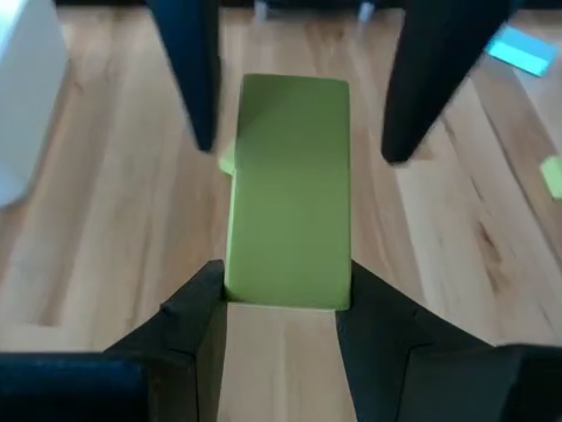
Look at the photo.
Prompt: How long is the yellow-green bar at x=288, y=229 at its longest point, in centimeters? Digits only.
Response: 5.8

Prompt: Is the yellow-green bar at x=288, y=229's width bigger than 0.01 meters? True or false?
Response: True.

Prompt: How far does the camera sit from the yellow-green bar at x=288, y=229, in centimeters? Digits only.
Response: 8.9

